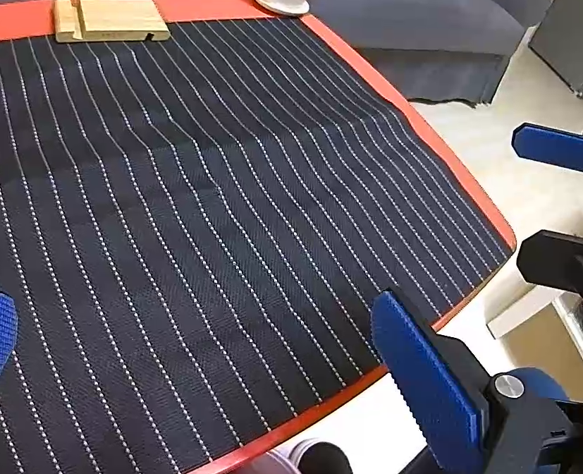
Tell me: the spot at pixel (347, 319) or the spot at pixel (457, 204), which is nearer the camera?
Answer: the spot at pixel (347, 319)
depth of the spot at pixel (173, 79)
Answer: approx. 0.400 metres
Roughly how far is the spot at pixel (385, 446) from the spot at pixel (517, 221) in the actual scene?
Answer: approx. 0.938 metres
